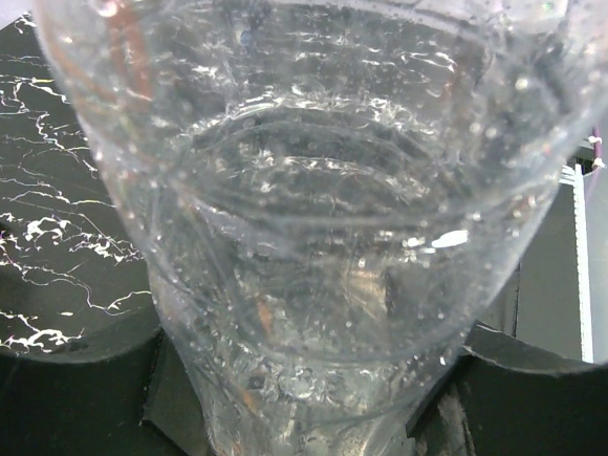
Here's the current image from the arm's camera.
i need the depth for point <477, 420>
Options: 69 millimeters | 45 millimeters
Answer: 69 millimeters
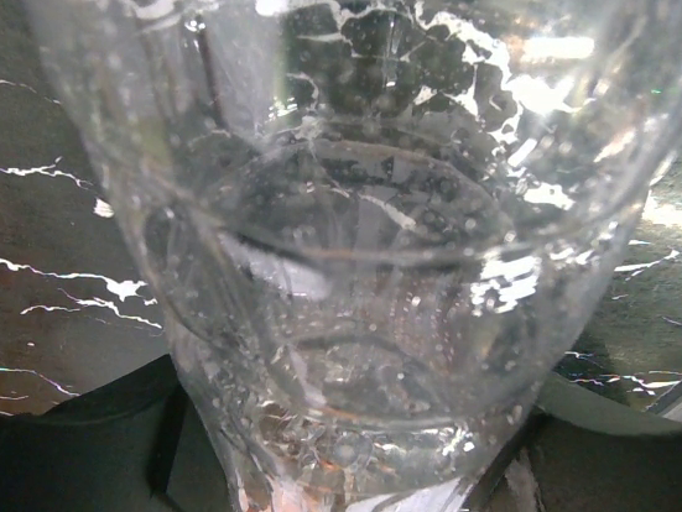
i need the depth for point <435, 98>
Options: 96 millimeters | 61 millimeters
Answer: 96 millimeters
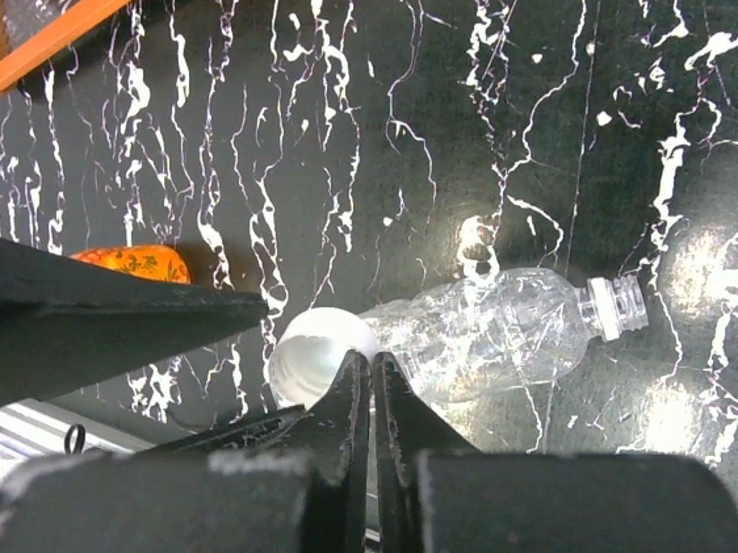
i need the depth for point <527, 389>
Options: 300 millimeters | 806 millimeters | 183 millimeters | 492 millimeters
Answer: 300 millimeters
